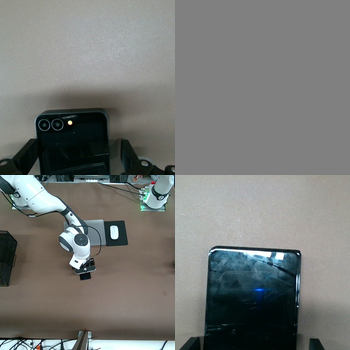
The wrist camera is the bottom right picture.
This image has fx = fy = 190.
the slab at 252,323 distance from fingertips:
1.2 in.
